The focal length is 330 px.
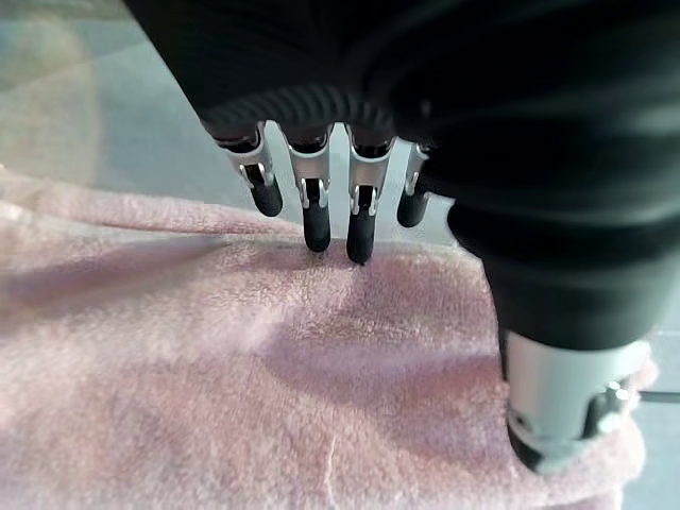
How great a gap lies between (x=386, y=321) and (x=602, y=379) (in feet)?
0.279

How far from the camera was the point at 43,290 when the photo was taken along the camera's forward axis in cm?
14.7

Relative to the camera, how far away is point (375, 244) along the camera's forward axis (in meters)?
0.160

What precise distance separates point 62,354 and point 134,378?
0.106 ft

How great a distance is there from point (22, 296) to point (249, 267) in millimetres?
100

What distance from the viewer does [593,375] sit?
0.234ft

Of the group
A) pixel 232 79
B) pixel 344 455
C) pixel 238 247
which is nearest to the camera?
pixel 232 79

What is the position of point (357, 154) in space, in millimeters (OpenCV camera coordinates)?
(4, -46, 126)

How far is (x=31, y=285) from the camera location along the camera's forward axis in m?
0.149

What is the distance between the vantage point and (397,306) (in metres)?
0.152

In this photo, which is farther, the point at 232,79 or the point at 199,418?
the point at 199,418

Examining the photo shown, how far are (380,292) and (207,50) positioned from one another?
0.112 metres

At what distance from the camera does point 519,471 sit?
0.394ft

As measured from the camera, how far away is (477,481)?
0.119 m

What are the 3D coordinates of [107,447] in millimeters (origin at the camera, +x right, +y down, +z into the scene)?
(-90, 65, 125)

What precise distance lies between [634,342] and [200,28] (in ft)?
0.345

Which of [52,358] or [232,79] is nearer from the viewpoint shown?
[232,79]

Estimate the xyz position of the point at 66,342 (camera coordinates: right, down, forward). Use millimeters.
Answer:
(-117, 28, 139)

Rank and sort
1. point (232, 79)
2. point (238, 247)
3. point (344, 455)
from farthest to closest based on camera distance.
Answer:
1. point (238, 247)
2. point (344, 455)
3. point (232, 79)

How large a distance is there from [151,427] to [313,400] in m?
0.063

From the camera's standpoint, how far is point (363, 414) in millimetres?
133

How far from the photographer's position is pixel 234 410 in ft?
0.441
